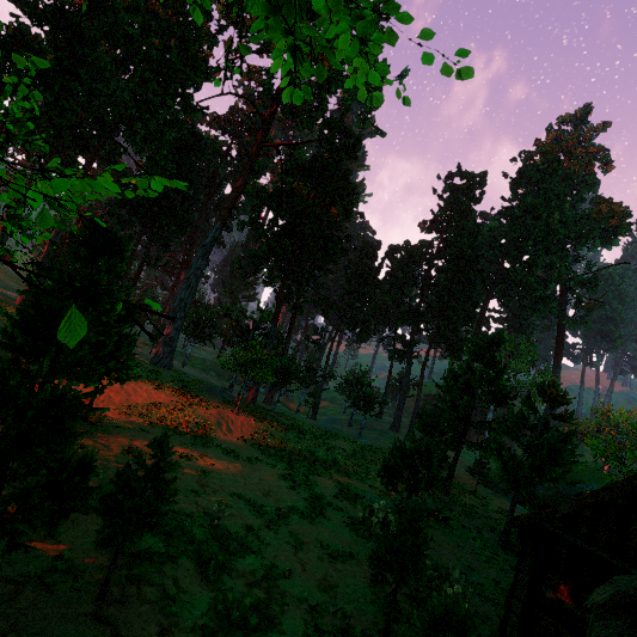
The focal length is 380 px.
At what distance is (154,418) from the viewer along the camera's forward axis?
22627 millimetres

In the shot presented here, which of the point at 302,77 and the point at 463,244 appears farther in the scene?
the point at 463,244

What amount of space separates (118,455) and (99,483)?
108 inches

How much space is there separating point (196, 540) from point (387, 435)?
36454 millimetres

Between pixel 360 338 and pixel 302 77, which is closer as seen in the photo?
pixel 302 77

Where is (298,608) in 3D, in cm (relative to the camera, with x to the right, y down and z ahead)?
(-57, 786, 1062)

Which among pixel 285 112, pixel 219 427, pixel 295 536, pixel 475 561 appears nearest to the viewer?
pixel 295 536

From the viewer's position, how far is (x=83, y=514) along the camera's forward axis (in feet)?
37.0

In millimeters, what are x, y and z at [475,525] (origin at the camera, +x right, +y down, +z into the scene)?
(8550, 11339, 21772)

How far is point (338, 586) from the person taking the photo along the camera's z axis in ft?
40.9

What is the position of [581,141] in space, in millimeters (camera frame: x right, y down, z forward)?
(42173, -28503, 62392)

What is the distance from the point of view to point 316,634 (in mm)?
9771

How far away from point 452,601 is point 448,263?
167ft

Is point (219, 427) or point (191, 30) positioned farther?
point (191, 30)

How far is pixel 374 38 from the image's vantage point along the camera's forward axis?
392 cm

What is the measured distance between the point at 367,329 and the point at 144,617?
1766 inches

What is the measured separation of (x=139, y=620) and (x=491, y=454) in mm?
18885

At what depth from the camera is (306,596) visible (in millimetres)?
11179

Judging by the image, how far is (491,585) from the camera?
53.3 feet

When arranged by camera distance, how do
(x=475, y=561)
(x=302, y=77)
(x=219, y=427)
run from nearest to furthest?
(x=302, y=77) → (x=475, y=561) → (x=219, y=427)

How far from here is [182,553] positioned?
11080 mm

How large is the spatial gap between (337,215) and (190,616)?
36.2 meters

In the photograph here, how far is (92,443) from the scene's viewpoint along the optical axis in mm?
16149
